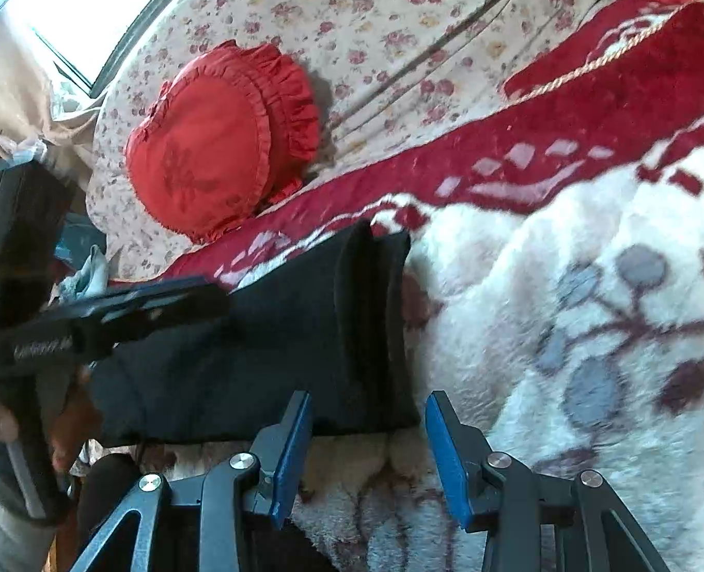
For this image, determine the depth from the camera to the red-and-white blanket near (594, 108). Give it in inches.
6.1 in

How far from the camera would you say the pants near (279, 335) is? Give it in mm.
170 mm

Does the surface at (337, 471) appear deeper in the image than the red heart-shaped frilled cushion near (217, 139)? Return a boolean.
false

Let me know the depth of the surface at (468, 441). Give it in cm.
8.1 cm

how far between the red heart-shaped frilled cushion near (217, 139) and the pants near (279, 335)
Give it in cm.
38.9 cm

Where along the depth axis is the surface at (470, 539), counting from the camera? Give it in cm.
9.1 cm

